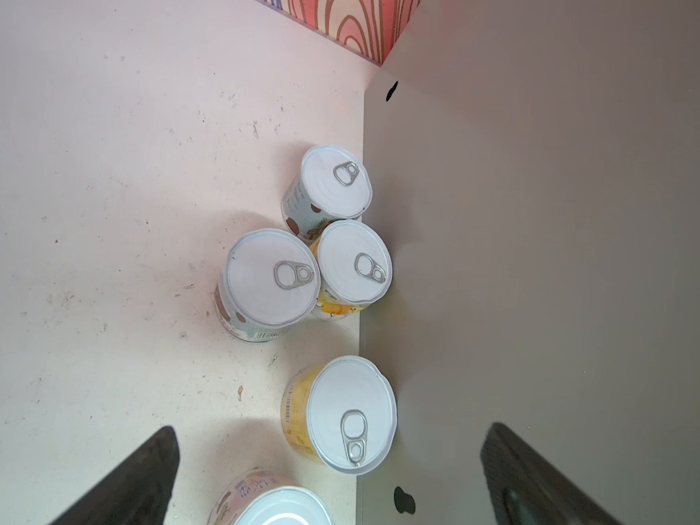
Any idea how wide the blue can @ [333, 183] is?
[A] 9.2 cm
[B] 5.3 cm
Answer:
A
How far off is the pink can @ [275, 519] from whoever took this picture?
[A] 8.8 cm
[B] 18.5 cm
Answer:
B
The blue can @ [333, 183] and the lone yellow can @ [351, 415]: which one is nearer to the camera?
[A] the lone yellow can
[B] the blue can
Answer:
A
